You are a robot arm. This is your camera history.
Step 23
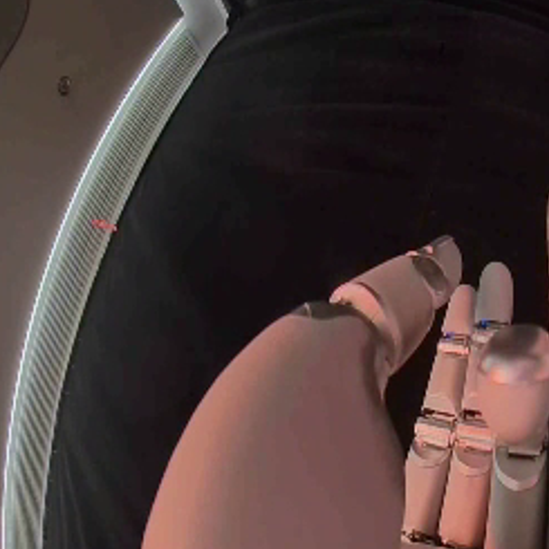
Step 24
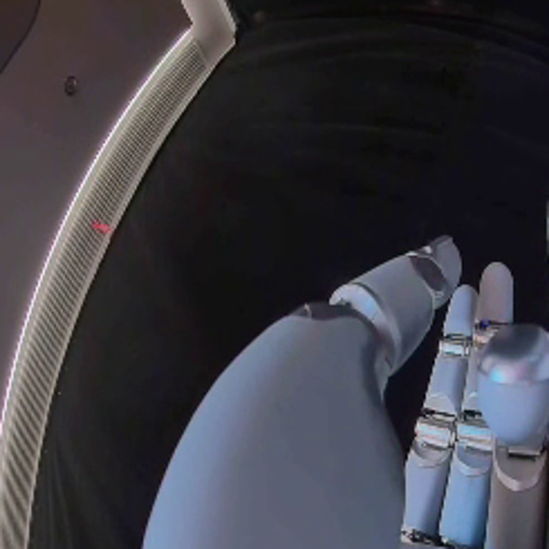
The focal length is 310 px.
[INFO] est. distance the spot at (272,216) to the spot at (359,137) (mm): 270
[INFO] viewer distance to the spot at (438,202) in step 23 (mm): 542
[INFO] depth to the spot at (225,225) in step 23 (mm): 846
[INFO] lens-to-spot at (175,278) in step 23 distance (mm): 895
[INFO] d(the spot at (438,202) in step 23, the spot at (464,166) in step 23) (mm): 94
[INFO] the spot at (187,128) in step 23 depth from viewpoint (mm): 1170
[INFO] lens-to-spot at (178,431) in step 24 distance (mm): 714
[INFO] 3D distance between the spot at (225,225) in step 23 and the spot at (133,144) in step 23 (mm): 713
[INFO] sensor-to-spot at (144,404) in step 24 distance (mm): 810
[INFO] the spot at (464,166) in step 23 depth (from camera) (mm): 540
